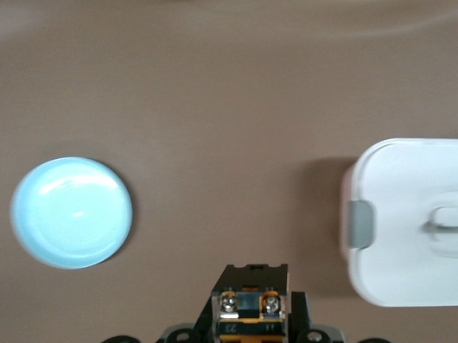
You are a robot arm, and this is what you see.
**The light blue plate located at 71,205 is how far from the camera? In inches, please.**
Approx. 22.1 in

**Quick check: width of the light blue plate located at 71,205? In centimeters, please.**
Approx. 19.3 cm

